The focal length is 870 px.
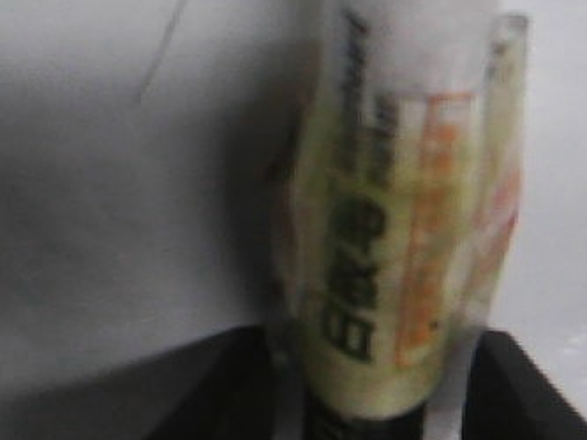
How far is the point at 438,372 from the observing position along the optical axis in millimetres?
96

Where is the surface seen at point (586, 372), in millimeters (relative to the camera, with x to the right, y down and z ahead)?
(44, 23, 132)

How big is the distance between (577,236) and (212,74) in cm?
5.5

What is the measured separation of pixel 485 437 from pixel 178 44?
5.5cm

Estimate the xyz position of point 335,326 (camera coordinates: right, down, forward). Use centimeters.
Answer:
(0.4, 1.1, 8.8)

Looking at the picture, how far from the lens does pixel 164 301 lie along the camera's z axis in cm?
11.4

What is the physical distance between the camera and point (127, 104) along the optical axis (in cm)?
10.0

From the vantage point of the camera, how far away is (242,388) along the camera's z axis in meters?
0.097

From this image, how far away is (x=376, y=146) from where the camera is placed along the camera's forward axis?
7.6cm

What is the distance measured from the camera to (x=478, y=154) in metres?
0.081

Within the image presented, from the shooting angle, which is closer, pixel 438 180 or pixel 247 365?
pixel 438 180

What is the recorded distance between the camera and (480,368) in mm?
102

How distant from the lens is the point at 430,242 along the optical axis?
0.265 feet

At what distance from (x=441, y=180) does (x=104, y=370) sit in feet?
0.200

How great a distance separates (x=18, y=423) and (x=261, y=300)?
3.8cm

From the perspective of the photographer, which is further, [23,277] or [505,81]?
[23,277]

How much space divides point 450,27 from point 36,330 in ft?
0.229

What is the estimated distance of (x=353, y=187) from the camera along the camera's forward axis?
0.258 feet

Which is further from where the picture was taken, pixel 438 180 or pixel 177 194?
pixel 177 194

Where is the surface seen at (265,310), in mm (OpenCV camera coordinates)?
(-4, 12, 115)
